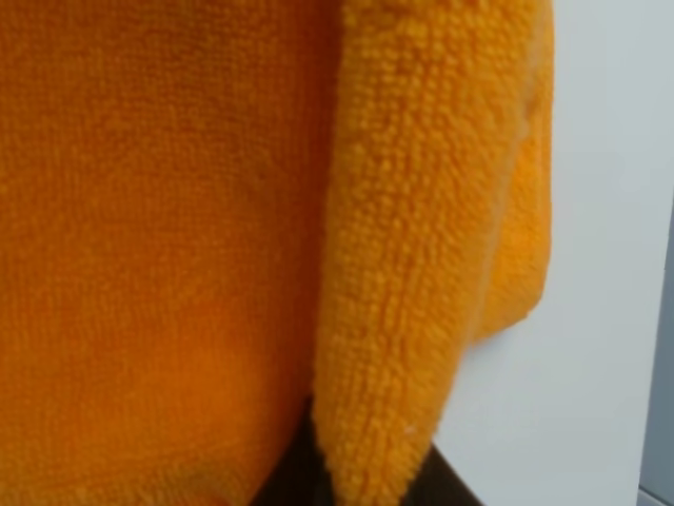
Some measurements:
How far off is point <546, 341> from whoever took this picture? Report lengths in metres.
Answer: 0.239 m
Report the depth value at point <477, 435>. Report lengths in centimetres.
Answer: 23.2 cm
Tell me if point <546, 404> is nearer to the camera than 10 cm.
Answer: No
